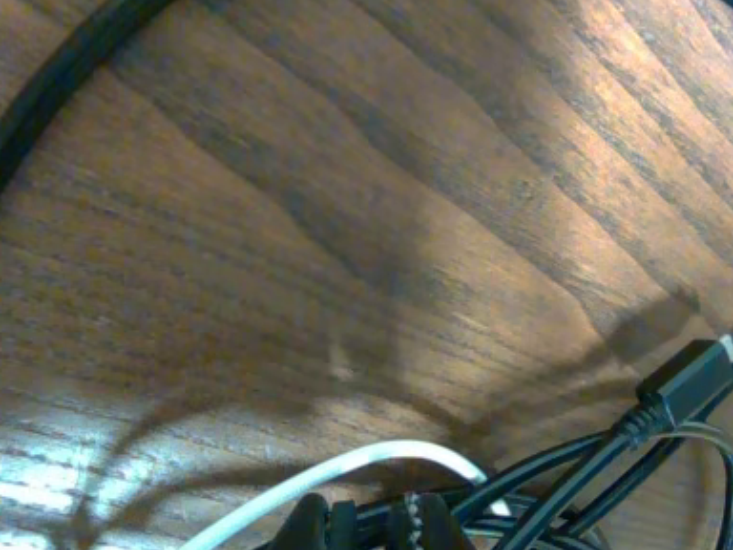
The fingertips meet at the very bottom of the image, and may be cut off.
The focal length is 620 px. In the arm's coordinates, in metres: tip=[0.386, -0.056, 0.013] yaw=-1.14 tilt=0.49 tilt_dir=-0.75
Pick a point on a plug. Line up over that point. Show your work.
Plug: at (682, 379)
Going straight down, the gripper lands at: (312, 460)
Offset right in the picture ≈ 0.075 m
Offset up in the picture ≈ 0.011 m
Picture right, in the arm's axes = (cos(yaw), sin(yaw)) = (cos(-1.14), sin(-1.14)) = (0.418, -0.909)
Picture up, in the arm's axes = (-sin(yaw), cos(yaw)) = (0.909, 0.418)
Move = offset right × picture right + offset up × picture up = 0.075 × (0.418, -0.909) + 0.011 × (0.909, 0.418) = (0.041, -0.064) m
Target = tip + move = (0.386, -0.056) + (0.041, -0.064) = (0.427, -0.120) m
Length of the move = √(0.041² + (-0.064)²) = 0.076 m
Lined up before moving (within 0.02 m)? 0.076 ≥ 0.02, so no
